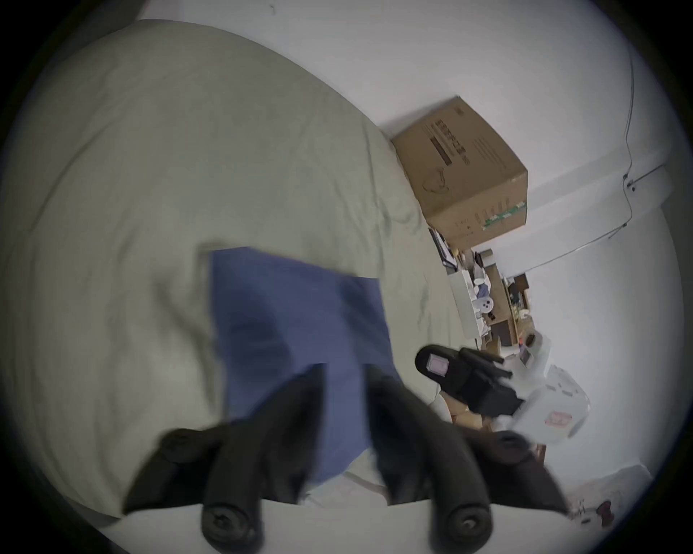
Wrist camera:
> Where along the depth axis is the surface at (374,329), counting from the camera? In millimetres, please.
Roughly 285 millimetres.
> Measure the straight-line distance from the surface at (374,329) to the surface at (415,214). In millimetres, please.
Roughly 555 millimetres.
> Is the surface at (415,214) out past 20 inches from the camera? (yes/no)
Yes.
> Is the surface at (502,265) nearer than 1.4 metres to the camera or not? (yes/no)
No.
